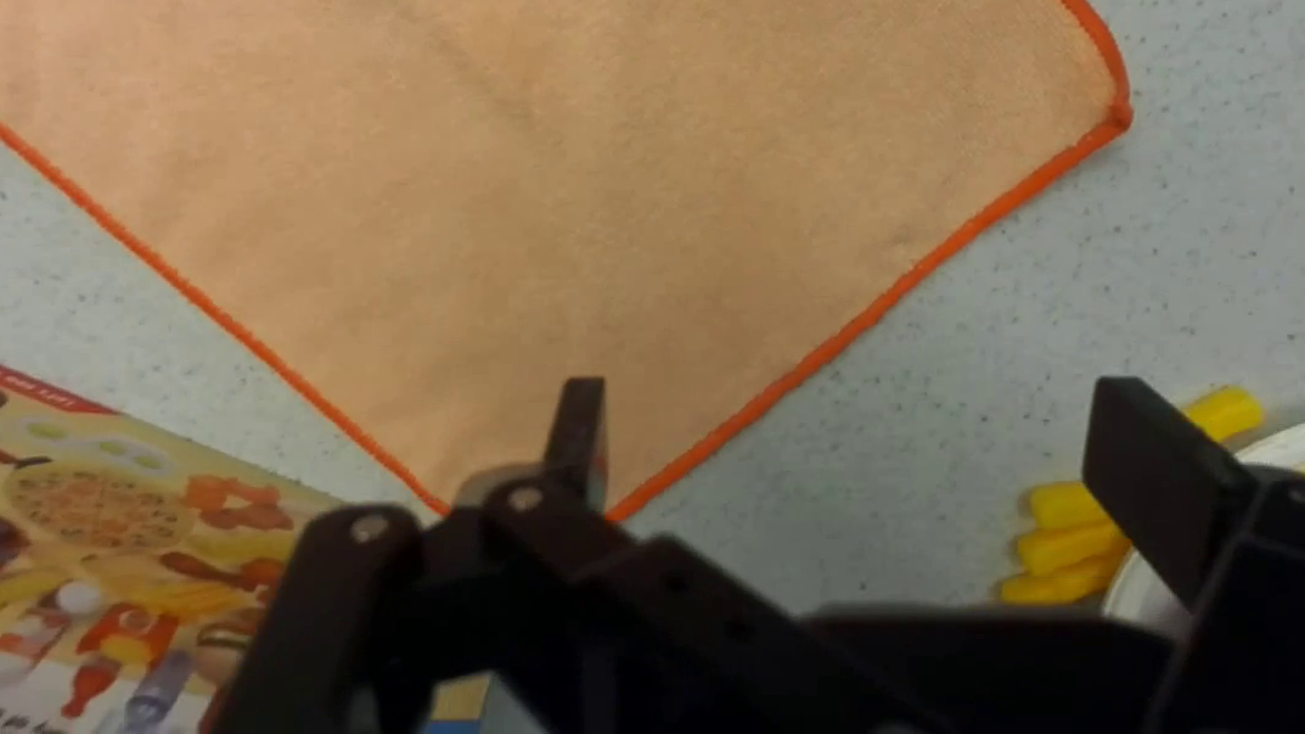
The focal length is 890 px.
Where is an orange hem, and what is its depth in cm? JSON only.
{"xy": [667, 474], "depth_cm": 32.3}
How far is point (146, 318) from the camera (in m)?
0.311
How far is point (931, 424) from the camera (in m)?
0.314
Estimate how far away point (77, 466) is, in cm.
28.9
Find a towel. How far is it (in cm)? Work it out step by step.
Position in the image: (526, 121)
Edges: (58, 186), (1041, 186)
Apparent span = 1041 - 58 = 983 px
True span ~ 32.1 cm
Distance = focal length * true span / apparent span = 890 * 32.1 / 983 = 29.1 cm
